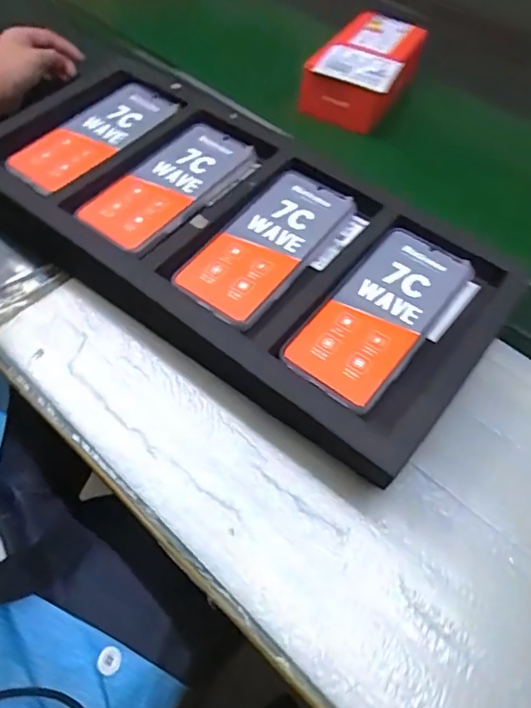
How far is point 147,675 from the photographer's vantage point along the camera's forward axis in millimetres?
446

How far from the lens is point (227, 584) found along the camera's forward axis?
36.5cm

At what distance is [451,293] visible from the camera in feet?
1.416

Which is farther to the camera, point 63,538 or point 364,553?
point 63,538

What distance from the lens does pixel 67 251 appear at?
470mm

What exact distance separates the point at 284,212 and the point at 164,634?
0.380 m

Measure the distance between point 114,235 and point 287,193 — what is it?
155mm

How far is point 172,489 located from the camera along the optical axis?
398mm

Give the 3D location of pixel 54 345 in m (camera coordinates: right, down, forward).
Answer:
(-0.181, -0.007, 0.466)

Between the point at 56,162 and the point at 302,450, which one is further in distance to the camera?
the point at 56,162

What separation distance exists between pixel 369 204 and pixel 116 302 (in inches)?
9.38

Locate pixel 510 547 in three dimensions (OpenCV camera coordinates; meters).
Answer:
(0.171, 0.135, 0.377)

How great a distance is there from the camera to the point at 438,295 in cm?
42.6

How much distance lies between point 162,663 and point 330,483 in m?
0.220

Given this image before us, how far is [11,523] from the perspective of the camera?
1.466ft

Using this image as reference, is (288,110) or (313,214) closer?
(313,214)

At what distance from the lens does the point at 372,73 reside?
61.3cm

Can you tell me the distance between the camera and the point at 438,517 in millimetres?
386

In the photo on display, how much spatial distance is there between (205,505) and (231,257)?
0.197 meters

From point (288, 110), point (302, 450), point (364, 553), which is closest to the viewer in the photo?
point (364, 553)

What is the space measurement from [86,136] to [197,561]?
0.413 meters

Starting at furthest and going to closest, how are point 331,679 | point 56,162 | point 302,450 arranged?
point 56,162
point 302,450
point 331,679

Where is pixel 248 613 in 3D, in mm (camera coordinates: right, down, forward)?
(-11, 171, 356)
